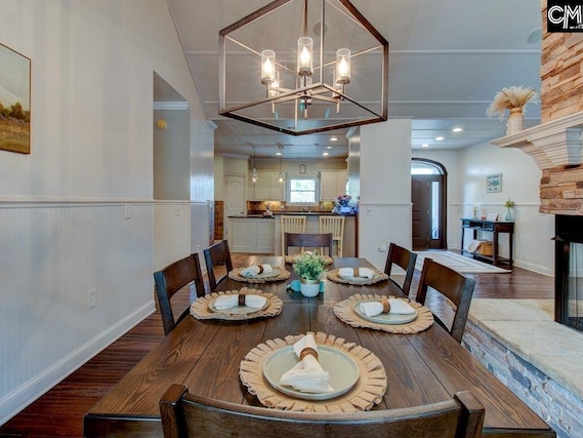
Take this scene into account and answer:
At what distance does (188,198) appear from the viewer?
4187 millimetres

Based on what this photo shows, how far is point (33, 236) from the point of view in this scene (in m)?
1.69

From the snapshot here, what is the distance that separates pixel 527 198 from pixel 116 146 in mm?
6369

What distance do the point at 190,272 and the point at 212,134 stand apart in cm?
422

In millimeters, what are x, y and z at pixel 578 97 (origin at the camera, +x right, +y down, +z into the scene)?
(1448, -612, 1588)

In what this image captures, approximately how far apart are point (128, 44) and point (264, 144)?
172 inches

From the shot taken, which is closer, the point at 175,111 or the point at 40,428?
the point at 40,428

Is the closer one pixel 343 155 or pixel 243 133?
pixel 243 133

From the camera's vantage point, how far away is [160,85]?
3.42 meters

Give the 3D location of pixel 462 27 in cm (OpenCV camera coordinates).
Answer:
(193, -217, 349)

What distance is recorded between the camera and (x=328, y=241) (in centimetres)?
251

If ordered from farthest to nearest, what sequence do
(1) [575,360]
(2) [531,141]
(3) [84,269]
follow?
(3) [84,269] > (2) [531,141] > (1) [575,360]

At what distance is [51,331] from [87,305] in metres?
0.32

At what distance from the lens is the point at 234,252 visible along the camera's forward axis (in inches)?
267

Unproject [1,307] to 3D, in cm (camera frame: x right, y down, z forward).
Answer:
(-150, 45, 150)

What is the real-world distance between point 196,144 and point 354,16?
10.7 feet

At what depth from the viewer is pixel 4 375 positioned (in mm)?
1522

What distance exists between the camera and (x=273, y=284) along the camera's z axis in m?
1.59

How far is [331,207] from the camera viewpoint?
9.00 m

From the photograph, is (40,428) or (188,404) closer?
(188,404)

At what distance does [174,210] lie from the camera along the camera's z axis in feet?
13.4

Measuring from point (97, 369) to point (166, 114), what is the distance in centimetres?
326

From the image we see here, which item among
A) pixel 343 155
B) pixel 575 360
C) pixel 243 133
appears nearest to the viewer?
pixel 575 360
